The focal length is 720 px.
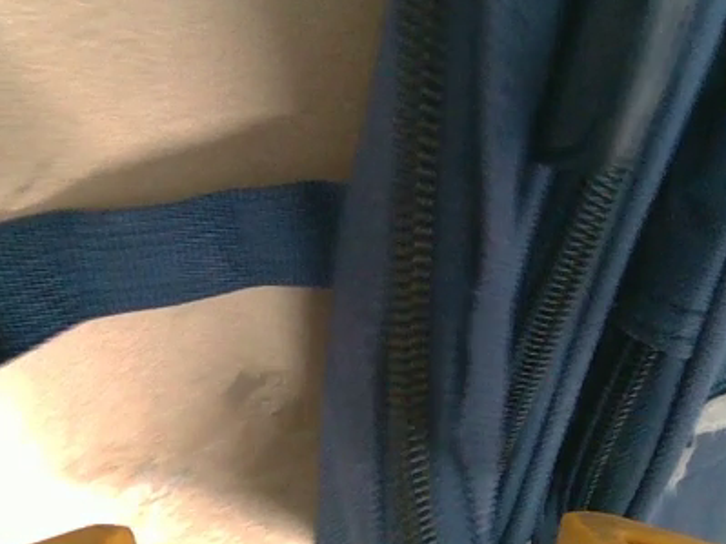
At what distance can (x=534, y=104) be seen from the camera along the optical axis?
10.7 centimetres

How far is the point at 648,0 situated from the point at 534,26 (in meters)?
0.015

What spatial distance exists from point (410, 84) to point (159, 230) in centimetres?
5.8

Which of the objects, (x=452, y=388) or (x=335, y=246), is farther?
(x=335, y=246)

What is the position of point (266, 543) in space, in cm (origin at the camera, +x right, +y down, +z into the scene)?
(-2.7, 7.7, 19.8)

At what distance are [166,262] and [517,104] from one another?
0.242 feet

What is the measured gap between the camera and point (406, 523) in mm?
121

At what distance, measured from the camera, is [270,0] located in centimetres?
13.3

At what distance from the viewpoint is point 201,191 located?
14.1 cm

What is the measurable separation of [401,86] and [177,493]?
115 mm

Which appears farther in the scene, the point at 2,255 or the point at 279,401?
the point at 279,401

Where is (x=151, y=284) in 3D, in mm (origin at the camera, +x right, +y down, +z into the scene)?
(-42, 3, 140)

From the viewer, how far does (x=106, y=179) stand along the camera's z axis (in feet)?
0.418

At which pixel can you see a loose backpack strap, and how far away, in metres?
(33, 286), 0.126 metres

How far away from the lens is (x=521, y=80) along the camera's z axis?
104mm

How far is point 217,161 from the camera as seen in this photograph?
0.459ft

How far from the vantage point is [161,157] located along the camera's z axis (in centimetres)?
13.2
